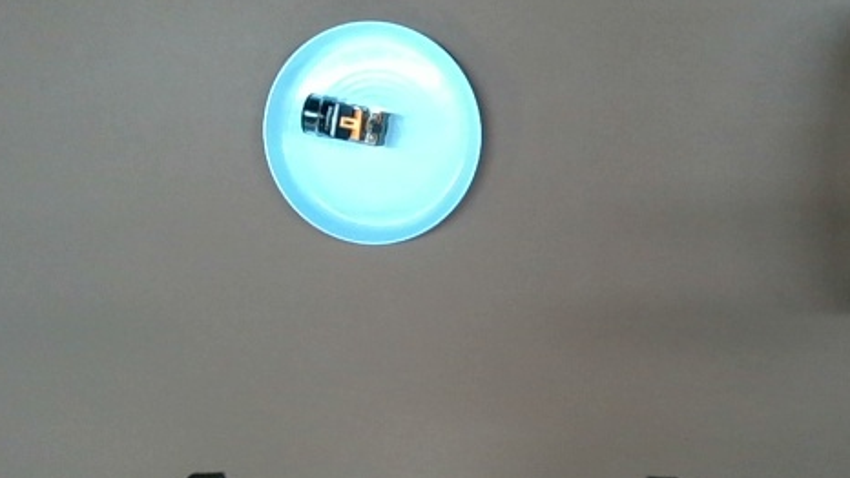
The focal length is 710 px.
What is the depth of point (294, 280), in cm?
63.6
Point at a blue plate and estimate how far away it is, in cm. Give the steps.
Pixel: (362, 194)
Edge pixels: (372, 22), (372, 243)
Apparent size = 243 - 22 = 221 px
Real size ≈ 18.4 cm
Depth = focal length · real size / apparent size = 710 · 18.4 / 221 = 59.1 cm
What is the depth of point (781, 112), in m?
0.584
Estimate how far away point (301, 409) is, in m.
0.657
